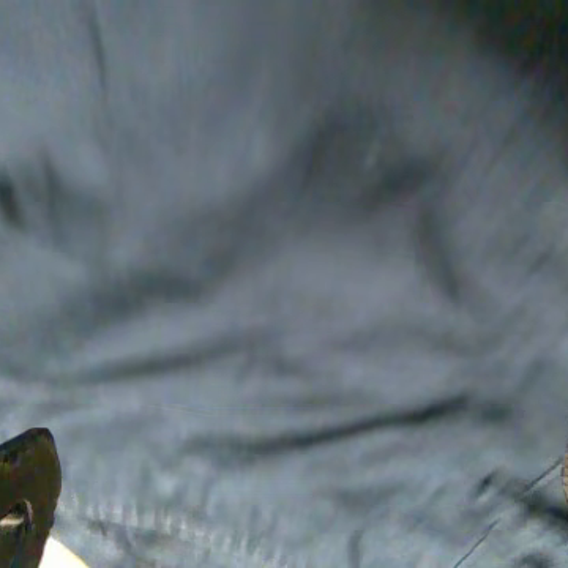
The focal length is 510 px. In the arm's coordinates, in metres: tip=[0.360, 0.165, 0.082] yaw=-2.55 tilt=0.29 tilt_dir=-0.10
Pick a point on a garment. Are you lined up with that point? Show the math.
Garment: pixel (341, 250)
Going straight down, the gripper lands at: (366, 316)
Gap right in the picture ≈ -0.009 m
Gap up in the picture ≈ 0.024 m
Picture right, in the arm's axes = (cos(yaw), sin(yaw)) = (cos(-2.55), sin(-2.55)) = (-0.830, -0.558)
Picture up, in the arm's axes = (-sin(yaw), cos(yaw)) = (0.558, -0.830)
Move = gap right × picture right + gap up × picture up = -0.009 × (-0.830, -0.558) + 0.024 × (0.558, -0.830) = (0.021, -0.015) m
Target = tip + move = (0.360, 0.165) + (0.021, -0.015) = (0.381, 0.150) m
Length of the move = √(0.021² + (-0.015)²) = 0.026 m
Lined up (within 0.02 m)? 0.026 ≥ 0.02, so no
